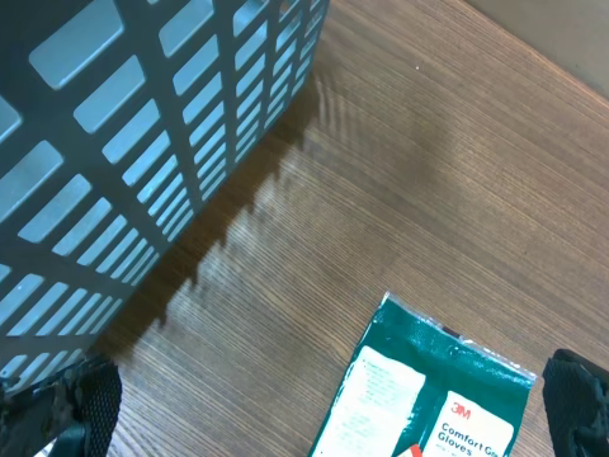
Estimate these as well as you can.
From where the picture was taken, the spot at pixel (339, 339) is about 320 millimeters away.
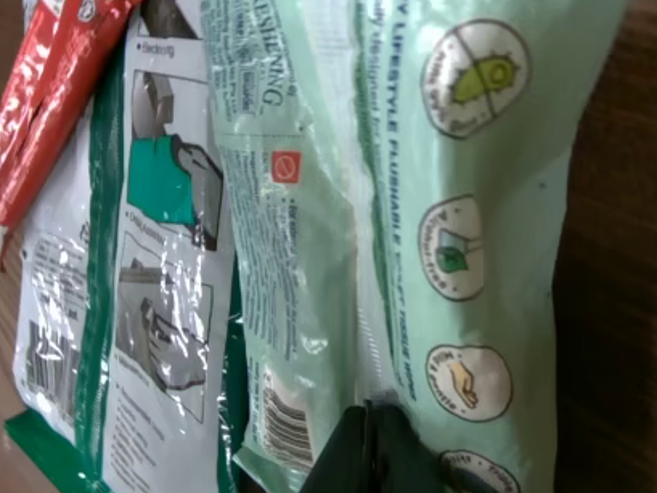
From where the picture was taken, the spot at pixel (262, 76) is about 97 millimeters away.
